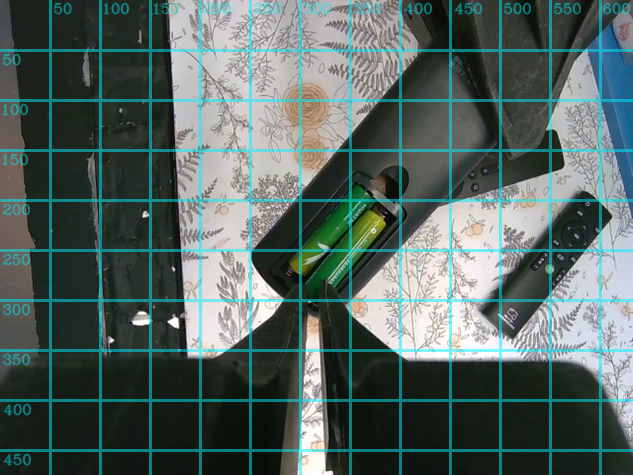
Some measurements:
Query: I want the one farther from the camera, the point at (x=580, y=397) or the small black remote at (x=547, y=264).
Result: the small black remote at (x=547, y=264)
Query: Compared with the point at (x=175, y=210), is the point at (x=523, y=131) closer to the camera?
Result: yes
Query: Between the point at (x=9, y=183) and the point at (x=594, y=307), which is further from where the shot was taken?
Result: the point at (x=594, y=307)
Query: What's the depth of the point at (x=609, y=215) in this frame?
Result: 361 mm
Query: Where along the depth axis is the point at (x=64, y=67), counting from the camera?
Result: 318 mm
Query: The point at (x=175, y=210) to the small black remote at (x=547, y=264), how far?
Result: 338 mm
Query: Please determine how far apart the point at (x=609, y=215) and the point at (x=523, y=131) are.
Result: 297 mm
